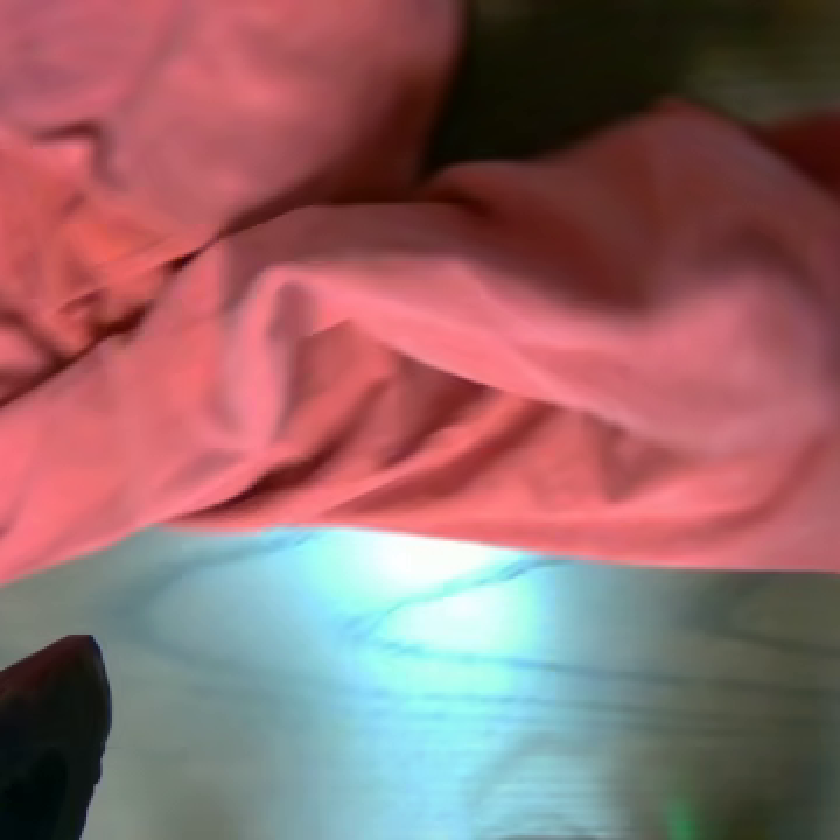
The gap between the jaw tips and the red cloth near <110, 253> is about 21.3cm.
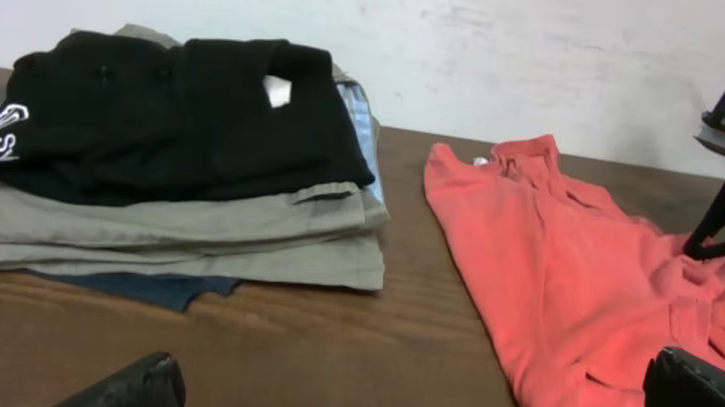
The gap between the jaw tips and the red cloth near <591, 294> is about 33.1cm.
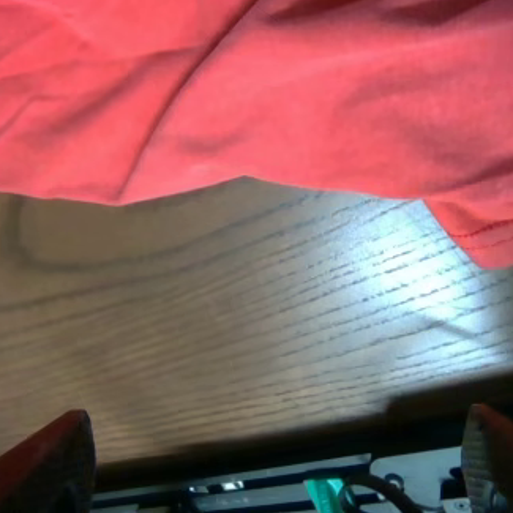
The gap between the jaw tips and the red cloth near <505, 98> is about 14.0cm.
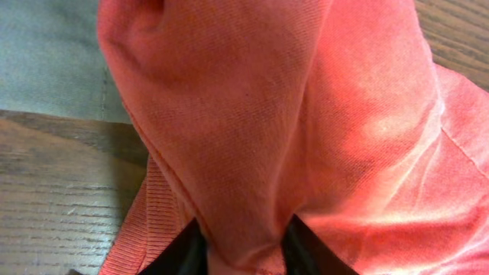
The gap between the jaw tips and the red cloth near <355, 124> is about 6.4cm.
